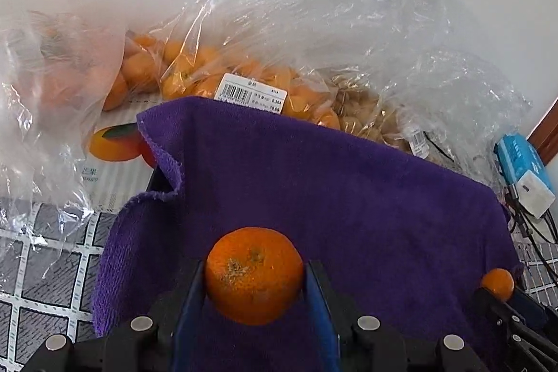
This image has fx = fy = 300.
- Depth estimate for the large orange seen at (254,269), please.
a) 10 cm b) 22 cm
- a
- Do you know how wide the large orange seen at (254,269) is?
a) 16 cm b) 8 cm c) 4 cm
- c
- Distance from the purple towel seen at (406,235) to the small orange seen at (496,280)?
a) 9 cm b) 18 cm
- a
